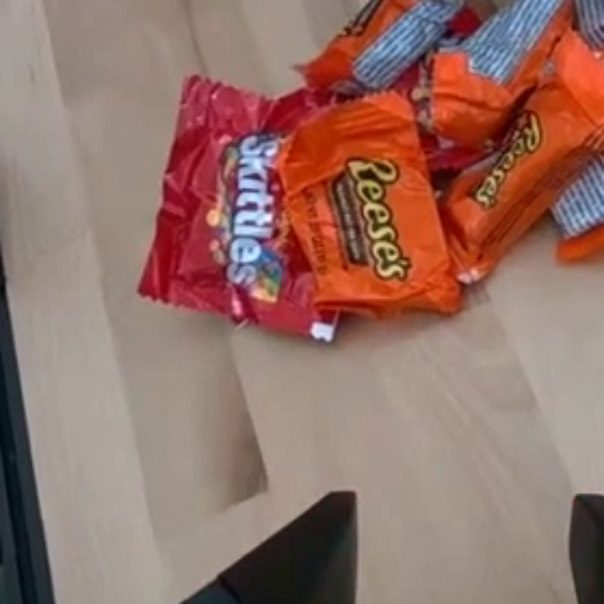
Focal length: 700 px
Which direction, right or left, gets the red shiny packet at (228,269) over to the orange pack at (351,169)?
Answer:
right
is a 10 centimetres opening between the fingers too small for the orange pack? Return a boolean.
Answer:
False
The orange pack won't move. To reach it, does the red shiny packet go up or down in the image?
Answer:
up
